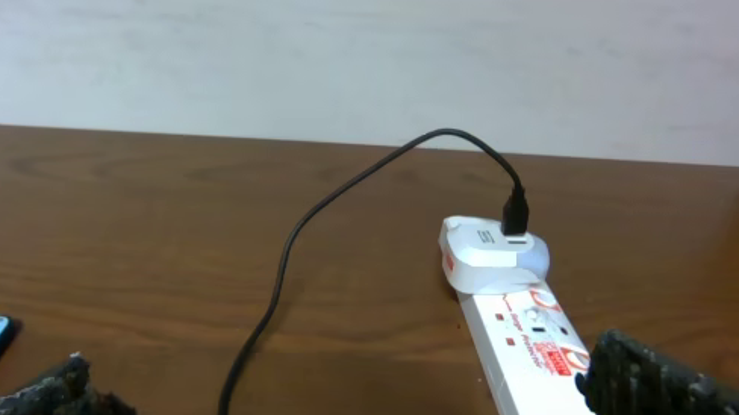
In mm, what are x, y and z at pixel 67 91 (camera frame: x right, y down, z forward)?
(-372, -143, 571)

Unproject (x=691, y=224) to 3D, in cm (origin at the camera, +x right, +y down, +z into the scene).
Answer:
(32.9, 1.8, 53.4)

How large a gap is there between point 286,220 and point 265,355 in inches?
6.47

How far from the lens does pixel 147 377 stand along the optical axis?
0.941ft

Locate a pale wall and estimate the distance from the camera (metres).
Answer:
(297,32), 0.561 metres

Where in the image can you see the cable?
[291, 240]

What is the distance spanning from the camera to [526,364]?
0.991ft

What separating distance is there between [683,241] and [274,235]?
393mm

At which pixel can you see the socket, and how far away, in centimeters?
(527,343), 31.7 centimeters

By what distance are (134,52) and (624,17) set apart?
565 millimetres

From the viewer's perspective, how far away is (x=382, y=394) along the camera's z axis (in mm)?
301

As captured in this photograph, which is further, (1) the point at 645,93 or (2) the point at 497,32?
(1) the point at 645,93

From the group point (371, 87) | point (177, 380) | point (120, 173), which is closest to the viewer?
point (177, 380)

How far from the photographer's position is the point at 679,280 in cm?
44.2

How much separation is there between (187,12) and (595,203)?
499mm

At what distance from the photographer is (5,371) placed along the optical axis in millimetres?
276

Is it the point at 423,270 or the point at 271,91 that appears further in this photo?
the point at 271,91

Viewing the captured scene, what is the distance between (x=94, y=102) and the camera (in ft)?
1.901

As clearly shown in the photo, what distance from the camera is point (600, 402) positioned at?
3.42 inches

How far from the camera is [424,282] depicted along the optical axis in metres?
0.400
